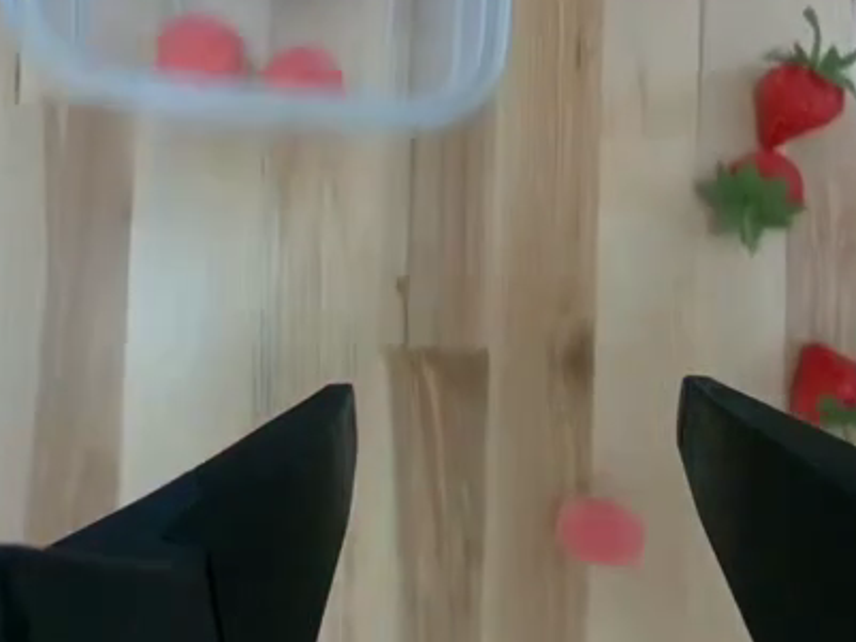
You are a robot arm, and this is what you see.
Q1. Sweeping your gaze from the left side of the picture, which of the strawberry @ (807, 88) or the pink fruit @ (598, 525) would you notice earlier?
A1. The pink fruit.

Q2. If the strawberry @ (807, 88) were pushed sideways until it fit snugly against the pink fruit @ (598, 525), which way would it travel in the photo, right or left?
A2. Left.

